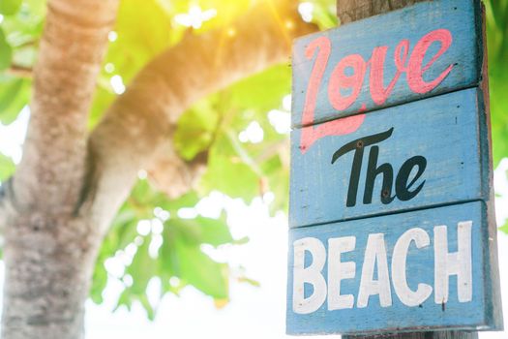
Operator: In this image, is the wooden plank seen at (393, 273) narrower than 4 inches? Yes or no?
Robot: No
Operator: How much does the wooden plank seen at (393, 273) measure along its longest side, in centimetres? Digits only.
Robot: 29.0
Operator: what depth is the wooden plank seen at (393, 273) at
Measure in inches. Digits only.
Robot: 63.4
